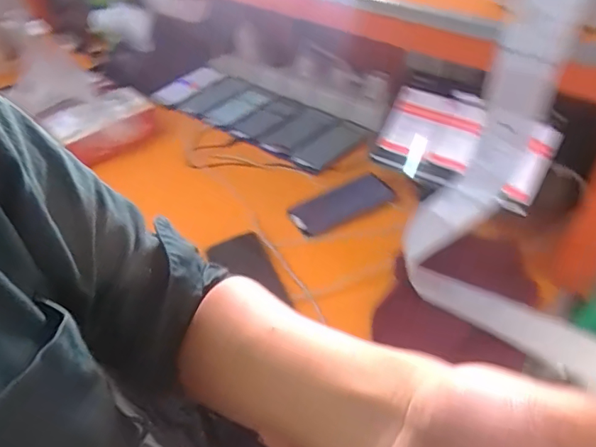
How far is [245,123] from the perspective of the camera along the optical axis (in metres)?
0.97

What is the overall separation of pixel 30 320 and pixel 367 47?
0.73m

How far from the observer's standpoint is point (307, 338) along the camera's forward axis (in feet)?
0.89

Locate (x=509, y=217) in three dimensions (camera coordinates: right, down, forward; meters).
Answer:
(0.298, -0.008, 0.699)

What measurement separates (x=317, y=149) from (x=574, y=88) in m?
0.45

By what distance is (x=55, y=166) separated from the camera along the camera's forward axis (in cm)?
27.6

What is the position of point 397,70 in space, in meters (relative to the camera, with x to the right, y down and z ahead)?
(0.165, -0.253, 0.822)

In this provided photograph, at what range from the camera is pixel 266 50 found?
1.02 meters

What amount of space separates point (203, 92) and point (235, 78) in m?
0.07

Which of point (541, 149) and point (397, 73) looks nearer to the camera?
point (541, 149)

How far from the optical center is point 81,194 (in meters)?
0.28

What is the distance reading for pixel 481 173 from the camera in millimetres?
615

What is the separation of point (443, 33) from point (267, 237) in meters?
0.36

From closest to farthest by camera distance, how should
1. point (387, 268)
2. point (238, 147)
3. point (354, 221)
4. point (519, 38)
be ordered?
point (519, 38) → point (387, 268) → point (354, 221) → point (238, 147)

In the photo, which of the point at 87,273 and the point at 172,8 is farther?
the point at 172,8

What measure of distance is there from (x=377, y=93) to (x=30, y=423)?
817mm

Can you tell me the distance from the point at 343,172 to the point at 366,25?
26.5 cm

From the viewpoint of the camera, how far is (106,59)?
3.857ft

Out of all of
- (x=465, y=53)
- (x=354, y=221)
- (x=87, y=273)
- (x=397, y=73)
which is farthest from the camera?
(x=397, y=73)

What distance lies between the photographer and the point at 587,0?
49.2cm

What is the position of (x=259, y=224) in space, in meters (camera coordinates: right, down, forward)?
(-0.059, 0.002, 0.761)

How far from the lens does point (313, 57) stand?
37.53 inches

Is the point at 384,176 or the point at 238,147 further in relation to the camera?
the point at 238,147
